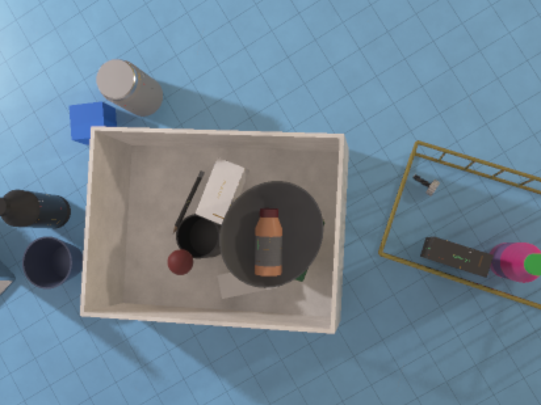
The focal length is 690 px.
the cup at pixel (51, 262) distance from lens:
126.8 cm
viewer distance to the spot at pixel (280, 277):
111.1 cm
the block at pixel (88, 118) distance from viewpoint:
121.1 cm
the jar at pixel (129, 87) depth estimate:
111.7 cm
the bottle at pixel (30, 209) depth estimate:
113.2 cm
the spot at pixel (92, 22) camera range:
128.6 cm
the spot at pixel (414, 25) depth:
119.4 cm
